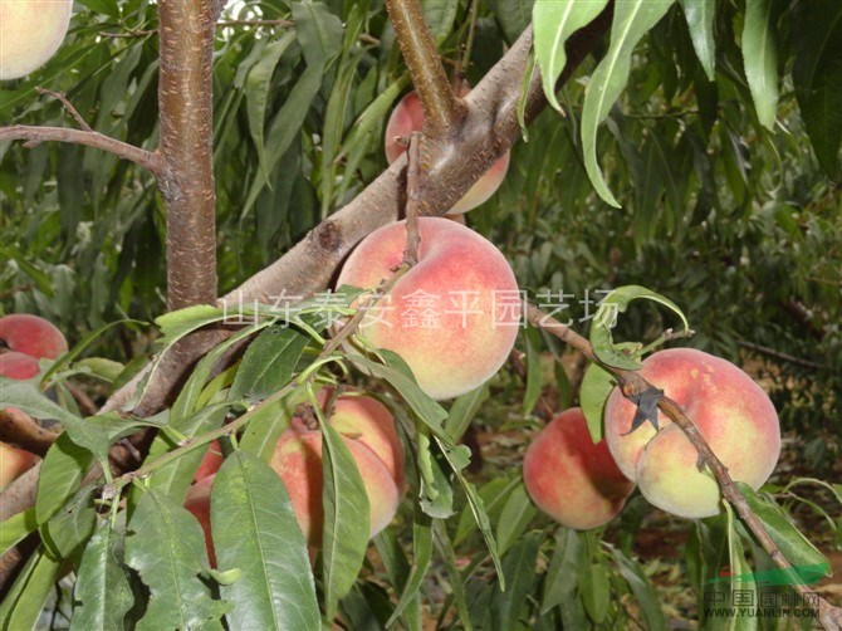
What's the grasp width for the twig at (x=412, y=200)? In mm, please. A rough figure will do.
Answer: approx. 7 mm
What's the grasp width for the peach at (x=440, y=303)? In mm, please. A rough figure will do.
Answer: approx. 85 mm
How long would the twig at (x=412, y=200) be if I held it up to a ruler? In mm, please. A rough figure will do.
Answer: approx. 63 mm
Which one is less deep in the scene, the peach at (x=440, y=303) or the narrow pointed leaf at (x=170, y=565)?
Answer: the narrow pointed leaf
depth from camera for the green leaf at (x=342, y=519)
In mm, please. A rough figure will do.
Answer: approx. 563 mm
